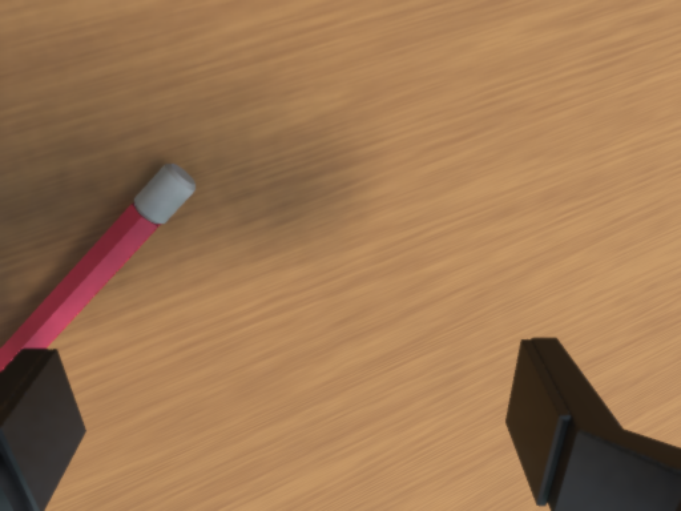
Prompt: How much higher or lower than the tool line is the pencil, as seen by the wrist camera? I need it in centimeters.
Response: up 1.7 cm

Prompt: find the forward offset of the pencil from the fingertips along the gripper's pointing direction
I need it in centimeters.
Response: about 2.3 cm

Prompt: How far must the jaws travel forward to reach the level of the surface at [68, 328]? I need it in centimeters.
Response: about 2.9 cm

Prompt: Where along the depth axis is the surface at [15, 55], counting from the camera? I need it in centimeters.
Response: about 9.7 cm

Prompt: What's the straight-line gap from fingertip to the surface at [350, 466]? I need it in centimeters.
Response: about 14.8 cm

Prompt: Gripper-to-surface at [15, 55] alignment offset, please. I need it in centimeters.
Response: left 5.0 cm / up 6.2 cm

